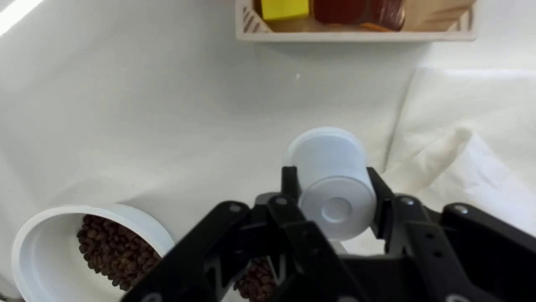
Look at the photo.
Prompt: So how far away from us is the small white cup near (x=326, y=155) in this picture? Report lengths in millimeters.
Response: 149 mm

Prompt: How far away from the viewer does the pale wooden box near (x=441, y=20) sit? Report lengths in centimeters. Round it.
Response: 18 cm

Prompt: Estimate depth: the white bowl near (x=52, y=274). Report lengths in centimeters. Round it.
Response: 30 cm

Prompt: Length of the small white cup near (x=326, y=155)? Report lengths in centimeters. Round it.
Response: 6 cm

